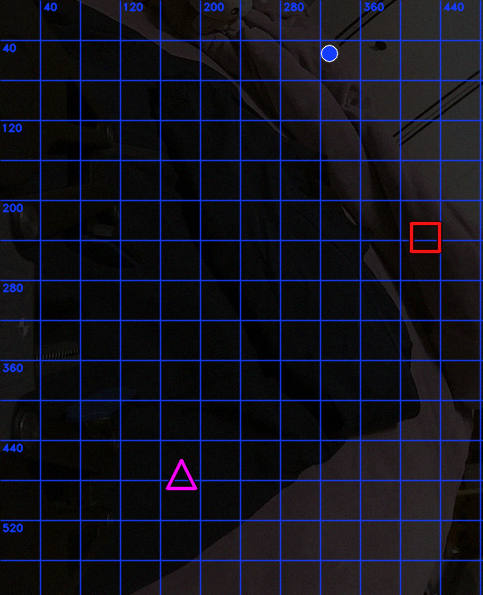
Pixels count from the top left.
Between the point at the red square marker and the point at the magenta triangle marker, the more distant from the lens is the point at the red square marker.
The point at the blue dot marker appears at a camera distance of 706 millimetres.
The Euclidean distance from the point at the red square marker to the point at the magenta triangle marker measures 551 millimetres.
